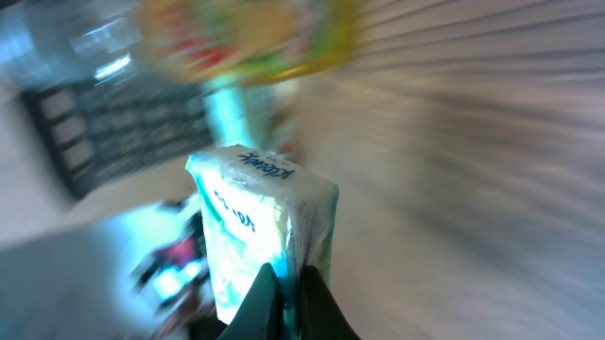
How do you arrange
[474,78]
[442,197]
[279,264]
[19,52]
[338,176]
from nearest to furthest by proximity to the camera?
1. [279,264]
2. [474,78]
3. [442,197]
4. [338,176]
5. [19,52]

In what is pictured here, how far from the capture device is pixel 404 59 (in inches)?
5.47

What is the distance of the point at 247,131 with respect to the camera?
291mm

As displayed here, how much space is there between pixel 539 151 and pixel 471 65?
3.8 centimetres

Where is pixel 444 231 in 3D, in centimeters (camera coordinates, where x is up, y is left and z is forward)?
(-3.0, -6.9, 14.6)

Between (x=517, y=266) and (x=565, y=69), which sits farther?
(x=517, y=266)

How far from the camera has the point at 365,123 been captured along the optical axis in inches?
6.93

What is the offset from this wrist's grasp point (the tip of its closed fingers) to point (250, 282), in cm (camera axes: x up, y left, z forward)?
(-0.5, 1.7, 1.1)

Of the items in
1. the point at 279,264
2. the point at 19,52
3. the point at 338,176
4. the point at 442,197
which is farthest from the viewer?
the point at 19,52

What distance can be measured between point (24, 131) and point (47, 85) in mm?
73

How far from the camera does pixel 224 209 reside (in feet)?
0.346

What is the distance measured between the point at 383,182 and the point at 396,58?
69 millimetres

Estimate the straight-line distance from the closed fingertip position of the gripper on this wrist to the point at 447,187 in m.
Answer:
0.083

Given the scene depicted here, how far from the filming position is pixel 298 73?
0.589 ft

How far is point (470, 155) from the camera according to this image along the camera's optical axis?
0.403ft

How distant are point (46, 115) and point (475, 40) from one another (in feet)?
1.682

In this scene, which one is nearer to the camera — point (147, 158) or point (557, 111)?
point (557, 111)

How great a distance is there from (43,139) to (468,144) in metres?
0.521

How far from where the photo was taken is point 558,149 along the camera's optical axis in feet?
0.313

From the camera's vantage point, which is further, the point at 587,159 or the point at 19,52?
the point at 19,52

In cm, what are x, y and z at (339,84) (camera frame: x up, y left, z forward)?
(5.1, -2.4, 18.7)

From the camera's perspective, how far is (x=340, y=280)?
262 mm

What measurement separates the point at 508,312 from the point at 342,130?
126mm

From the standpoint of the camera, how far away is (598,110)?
0.085 meters

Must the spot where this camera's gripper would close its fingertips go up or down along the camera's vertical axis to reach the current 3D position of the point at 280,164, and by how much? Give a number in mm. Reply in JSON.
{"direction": "up", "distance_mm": 36}

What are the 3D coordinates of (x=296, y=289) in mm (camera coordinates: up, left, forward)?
(-33, 1, 83)

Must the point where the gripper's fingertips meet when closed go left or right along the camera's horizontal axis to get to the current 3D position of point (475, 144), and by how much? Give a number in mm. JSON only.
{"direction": "right", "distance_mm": 69}
